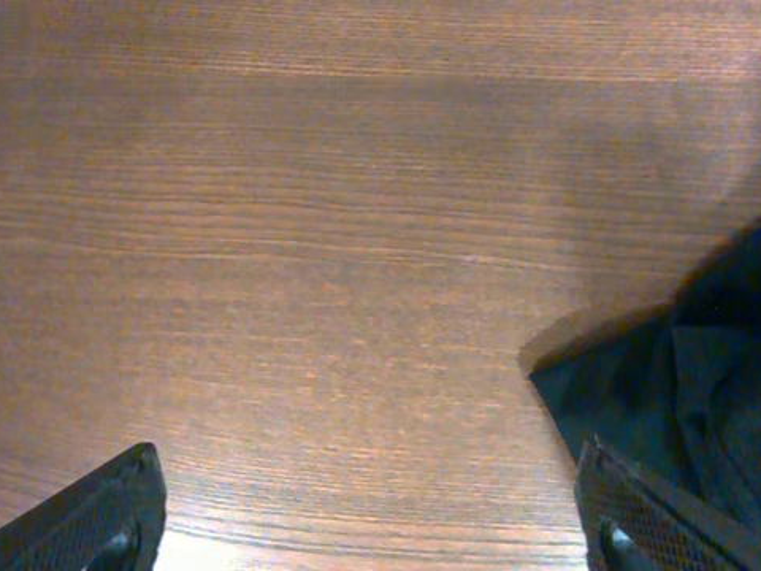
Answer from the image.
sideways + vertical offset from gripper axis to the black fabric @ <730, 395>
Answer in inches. 7.3 inches to the right and 3.7 inches down
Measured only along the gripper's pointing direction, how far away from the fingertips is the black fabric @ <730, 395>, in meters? 0.141 meters
